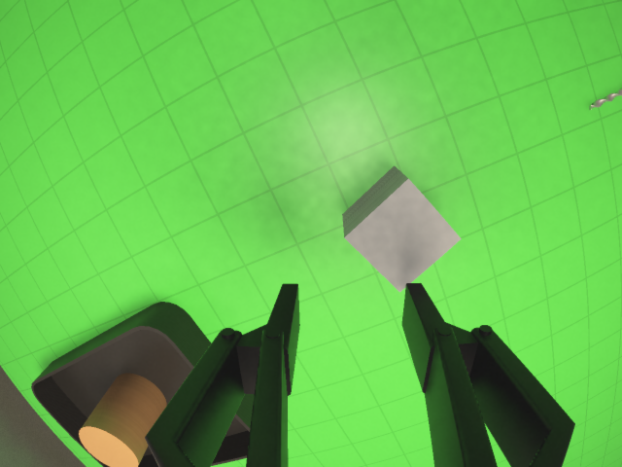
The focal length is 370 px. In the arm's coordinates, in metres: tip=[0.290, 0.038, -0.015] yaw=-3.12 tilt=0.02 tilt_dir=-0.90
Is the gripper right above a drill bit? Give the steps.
Drill bit: pixel (618, 93)
Where the gripper would land: (347, 251)
Offset right in the image ≈ 0.180 m
Offset up in the image ≈ 0.109 m
Image right, in the arm's axes = (cos(yaw), sin(yaw)) = (cos(-3.12), sin(-3.12)) = (-1.000, -0.022)
Image up, in the arm's axes = (-sin(yaw), cos(yaw)) = (0.022, -1.000)
Move = offset right × image right + offset up × image up = 0.180 × (-1.000, -0.022) + 0.109 × (0.022, -1.000) = (-0.178, -0.113) m
New position = tip + move = (0.290, 0.038) + (-0.178, -0.113) = (0.112, -0.075) m
Distance to move = √((-0.178)² + (-0.113)²) = 0.211 m
Lined up (within 0.02 m)? 0.211 ≥ 0.02, so no
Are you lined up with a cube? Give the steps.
Cube: pixel (397, 229)
Where the gripper would land: (347, 251)
Offset right in the image ≈ 0.023 m
Offset up in the image ≈ 0.028 m
Image right, in the arm's axes = (cos(yaw), sin(yaw)) = (cos(-3.12), sin(-3.12)) = (-1.000, -0.022)
Image up, in the arm's axes = (-sin(yaw), cos(yaw)) = (0.022, -1.000)
Move = offset right × image right + offset up × image up = 0.023 × (-1.000, -0.022) + 0.028 × (0.022, -1.000) = (-0.022, -0.029) m
New position = tip + move = (0.290, 0.038) + (-0.022, -0.029) = (0.268, 0.009) m
Distance to move = √((-0.022)² + (-0.029)²) = 0.036 m
Lined up (within 0.02 m)? 0.036 ≥ 0.02, so no
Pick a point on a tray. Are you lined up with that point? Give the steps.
Tray: pixel (139, 359)
Where the gripper would land: (347, 251)
Offset right in the image ≈ -0.156 m
Offset up in the image ≈ -0.091 m
Image right, in the arm's axes = (cos(yaw), sin(yaw)) = (cos(-3.12), sin(-3.12)) = (-1.000, -0.022)
Image up, in the arm's axes = (-sin(yaw), cos(yaw)) = (0.022, -1.000)
Move = offset right × image right + offset up × image up = -0.156 × (-1.000, -0.022) + (-0.091) × (0.022, -1.000) = (0.154, 0.094) m
New position = tip + move = (0.290, 0.038) + (0.154, 0.094) = (0.444, 0.132) m
Distance to move = √(0.154² + 0.094²) = 0.180 m
Lined up (within 0.02 m)? 0.180 ≥ 0.02, so no
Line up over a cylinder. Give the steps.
Cylinder: pixel (122, 421)
Where the gripper would land: (347, 251)
Offset right in the image ≈ -0.153 m
Offset up in the image ≈ -0.111 m
Image right, in the arm's axes = (cos(yaw), sin(yaw)) = (cos(-3.12), sin(-3.12)) = (-1.000, -0.022)
Image up, in the arm's axes = (-sin(yaw), cos(yaw)) = (0.022, -1.000)
Move = offset right × image right + offset up × image up = -0.153 × (-1.000, -0.022) + (-0.111) × (0.022, -1.000) = (0.151, 0.114) m
New position = tip + move = (0.290, 0.038) + (0.151, 0.114) = (0.441, 0.152) m
Distance to move = √(0.151² + 0.114²) = 0.189 m
Lined up already (within 0.02 m)? 0.189 ≥ 0.02, so no
